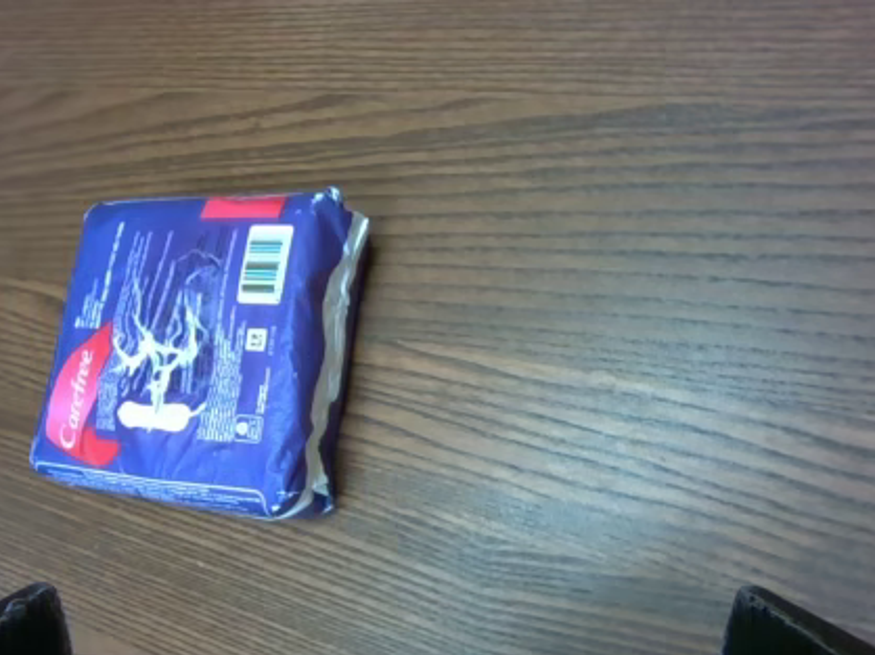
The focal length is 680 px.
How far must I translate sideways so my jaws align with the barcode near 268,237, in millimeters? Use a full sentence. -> The left-right offset of the barcode near 268,237 with respect to the end effector is 49 mm to the left.
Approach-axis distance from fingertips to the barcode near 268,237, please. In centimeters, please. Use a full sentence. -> The forward distance from the fingertips along the tool axis to the barcode near 268,237 is 19.3 cm.
